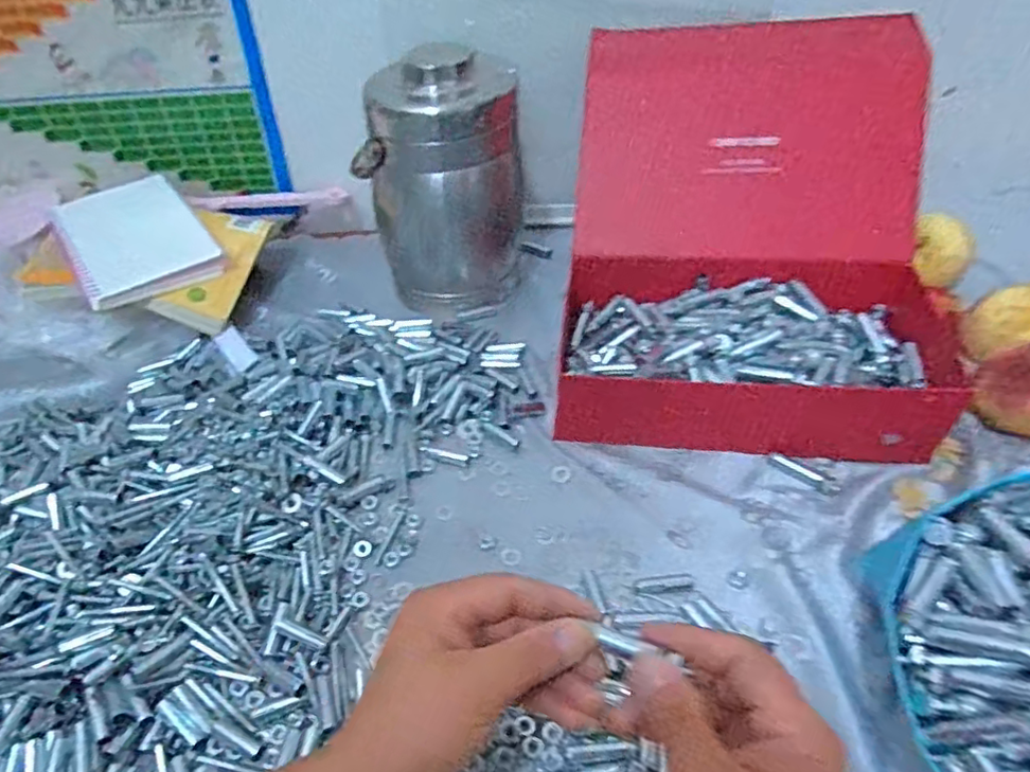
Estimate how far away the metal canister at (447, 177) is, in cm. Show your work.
Endpoints: (436, 42), (436, 313)
Actual size ≈ 27.9 cm
Size in the image = 313 - 42 = 271 px
Focal length ≈ 630 px
Distance = focal length * actual size / size in the image = 630 * 27.9 / 271 = 64.9 cm
